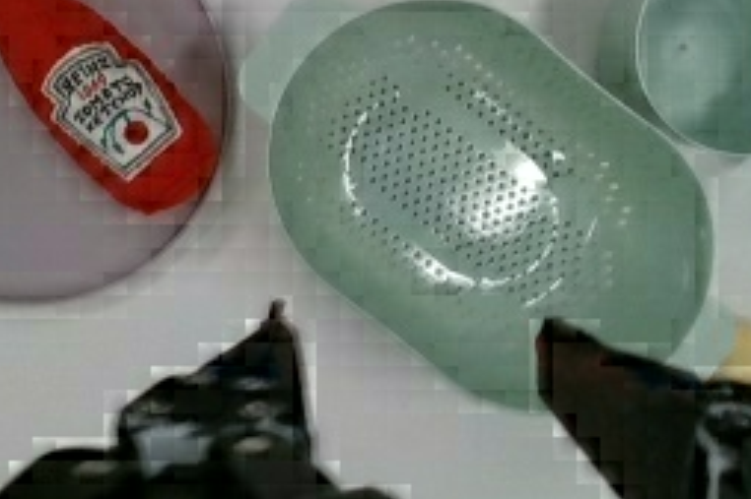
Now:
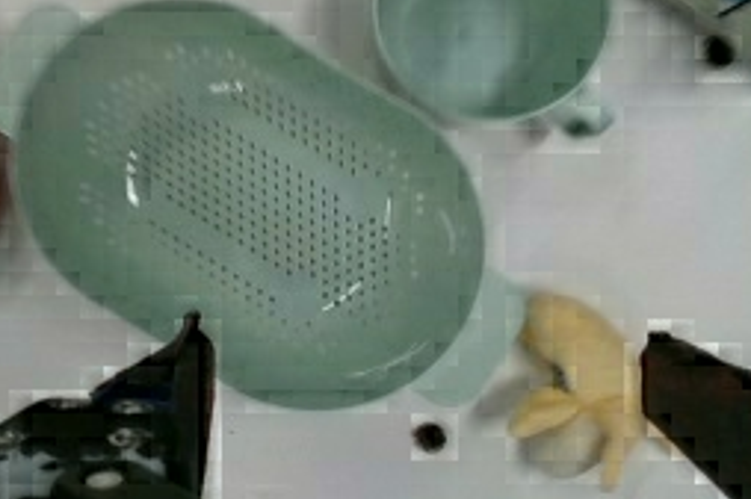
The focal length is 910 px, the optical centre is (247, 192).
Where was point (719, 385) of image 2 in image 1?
on the gripper
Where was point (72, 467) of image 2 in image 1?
on the gripper
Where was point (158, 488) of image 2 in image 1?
on the gripper
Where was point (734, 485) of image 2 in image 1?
on the gripper
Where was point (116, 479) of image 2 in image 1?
on the gripper
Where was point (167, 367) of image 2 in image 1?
on the gripper
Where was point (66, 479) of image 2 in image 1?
on the gripper
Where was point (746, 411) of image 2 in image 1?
on the gripper
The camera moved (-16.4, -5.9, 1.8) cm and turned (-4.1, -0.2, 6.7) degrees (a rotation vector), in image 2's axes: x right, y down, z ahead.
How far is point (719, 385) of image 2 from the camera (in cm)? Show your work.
Match in image 1: it moves with the camera, so can't triangulate
Estimated depth: about 14.6 cm
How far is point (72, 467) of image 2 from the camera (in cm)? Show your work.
Match in image 1: it moves with the camera, so can't triangulate
Estimated depth: about 10.5 cm
